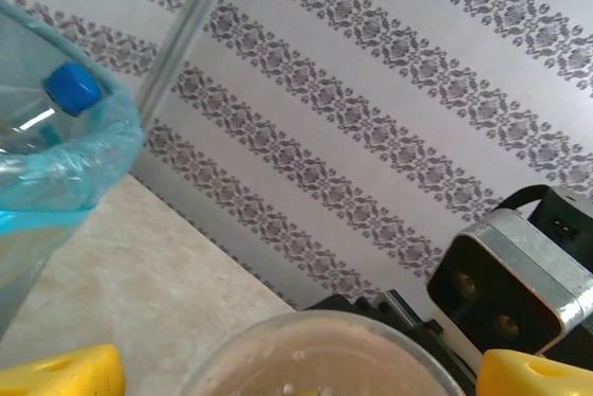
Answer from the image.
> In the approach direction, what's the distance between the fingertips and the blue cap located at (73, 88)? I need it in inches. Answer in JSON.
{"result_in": 8.4}
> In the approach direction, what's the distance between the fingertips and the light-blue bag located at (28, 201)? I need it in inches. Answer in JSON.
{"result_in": 3.3}
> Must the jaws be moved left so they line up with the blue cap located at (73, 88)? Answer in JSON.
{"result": true}
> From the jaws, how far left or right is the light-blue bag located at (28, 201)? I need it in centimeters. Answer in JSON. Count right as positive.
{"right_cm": -11.1}
